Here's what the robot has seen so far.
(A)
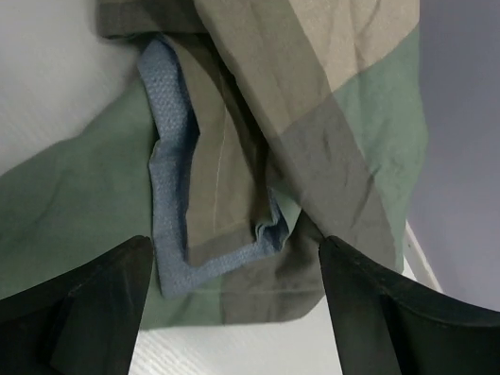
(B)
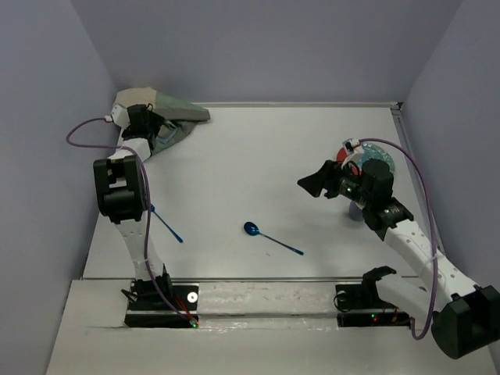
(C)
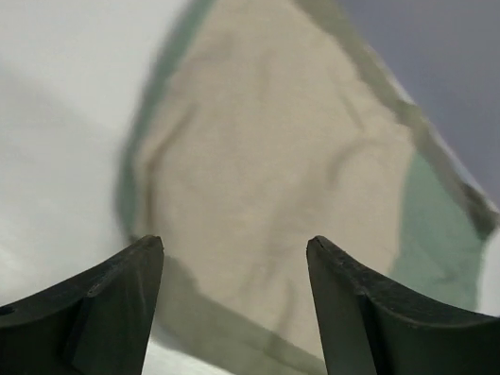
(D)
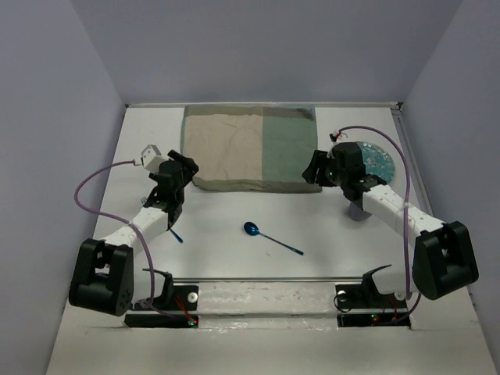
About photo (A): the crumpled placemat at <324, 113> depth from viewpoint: 7 in
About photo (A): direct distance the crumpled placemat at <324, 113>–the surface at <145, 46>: 4 in
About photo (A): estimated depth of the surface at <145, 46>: 8 in
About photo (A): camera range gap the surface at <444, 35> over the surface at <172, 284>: 2 in
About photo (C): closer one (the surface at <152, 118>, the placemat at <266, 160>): The surface at <152, 118>
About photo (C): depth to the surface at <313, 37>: 17 in
